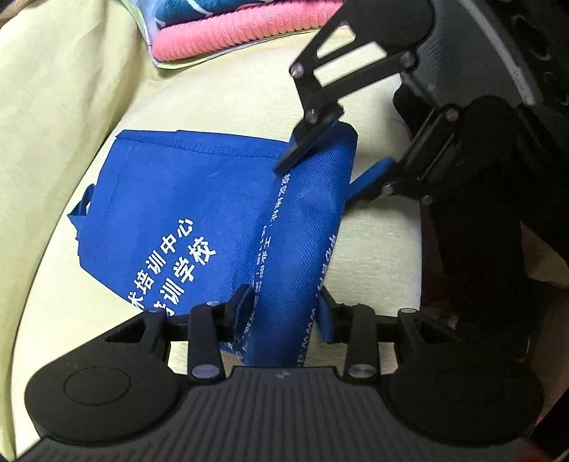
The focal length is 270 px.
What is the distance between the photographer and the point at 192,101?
38.9 centimetres

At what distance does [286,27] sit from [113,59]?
0.381 metres

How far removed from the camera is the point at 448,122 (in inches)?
4.44

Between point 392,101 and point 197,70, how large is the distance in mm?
419

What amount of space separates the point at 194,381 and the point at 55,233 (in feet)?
1.576

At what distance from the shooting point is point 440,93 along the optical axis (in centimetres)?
10.2

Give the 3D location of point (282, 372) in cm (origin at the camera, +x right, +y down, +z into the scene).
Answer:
(-0.1, 3.6, 6.4)

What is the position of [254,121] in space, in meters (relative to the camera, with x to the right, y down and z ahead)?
(-0.037, -0.142, 0.307)

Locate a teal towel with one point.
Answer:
(185,10)

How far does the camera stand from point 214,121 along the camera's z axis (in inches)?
13.03

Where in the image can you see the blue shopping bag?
(185, 213)

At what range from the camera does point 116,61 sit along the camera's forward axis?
40.5cm

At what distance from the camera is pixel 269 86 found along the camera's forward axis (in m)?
0.340

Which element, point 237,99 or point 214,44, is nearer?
point 237,99

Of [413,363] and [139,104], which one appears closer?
[413,363]

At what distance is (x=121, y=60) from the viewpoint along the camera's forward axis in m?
0.416

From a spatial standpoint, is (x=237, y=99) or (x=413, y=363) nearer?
(x=413, y=363)

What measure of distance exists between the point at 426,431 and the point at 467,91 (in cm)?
14.0

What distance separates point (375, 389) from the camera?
0.182 ft
